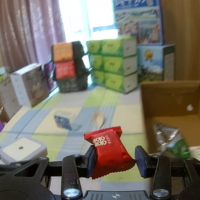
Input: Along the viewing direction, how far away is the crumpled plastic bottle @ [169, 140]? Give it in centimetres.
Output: 31.3 cm
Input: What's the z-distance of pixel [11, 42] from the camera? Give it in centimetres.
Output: 167.5 cm
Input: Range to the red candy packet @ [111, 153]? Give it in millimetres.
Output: 125 mm
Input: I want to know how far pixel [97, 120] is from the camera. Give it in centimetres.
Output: 52.7 cm
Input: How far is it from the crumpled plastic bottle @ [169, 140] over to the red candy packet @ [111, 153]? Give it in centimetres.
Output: 24.3 cm
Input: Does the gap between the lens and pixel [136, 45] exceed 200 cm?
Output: no
